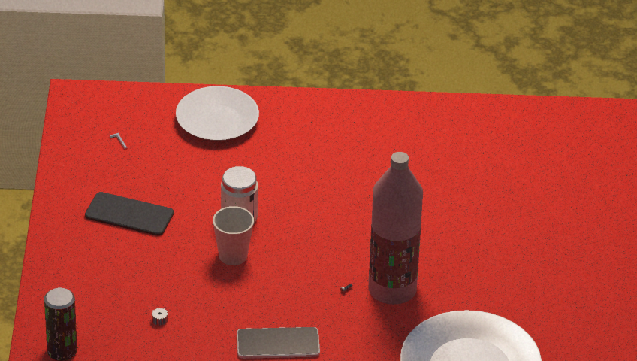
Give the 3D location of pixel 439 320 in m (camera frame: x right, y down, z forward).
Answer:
(0.215, 0.247, 5.010)

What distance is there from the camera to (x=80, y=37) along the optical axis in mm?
6263

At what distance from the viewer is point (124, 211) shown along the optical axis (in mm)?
5220

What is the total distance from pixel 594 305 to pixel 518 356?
20.3cm

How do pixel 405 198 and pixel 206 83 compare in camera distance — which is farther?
pixel 206 83

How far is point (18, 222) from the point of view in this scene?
6484 millimetres

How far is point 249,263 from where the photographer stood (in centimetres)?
513.6

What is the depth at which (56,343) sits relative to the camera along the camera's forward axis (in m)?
4.905

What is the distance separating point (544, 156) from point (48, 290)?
3.273 ft

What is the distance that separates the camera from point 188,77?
6890 millimetres

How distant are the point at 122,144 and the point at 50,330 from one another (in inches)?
23.09

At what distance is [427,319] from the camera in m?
5.006

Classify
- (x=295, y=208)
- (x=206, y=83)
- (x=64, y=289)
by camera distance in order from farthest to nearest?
(x=206, y=83) → (x=295, y=208) → (x=64, y=289)

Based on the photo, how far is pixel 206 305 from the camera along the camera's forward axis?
5051mm

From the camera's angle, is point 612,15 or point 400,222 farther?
point 612,15

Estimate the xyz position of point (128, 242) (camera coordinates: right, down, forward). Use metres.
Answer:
(-0.347, 0.113, 5.170)

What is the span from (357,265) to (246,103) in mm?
484
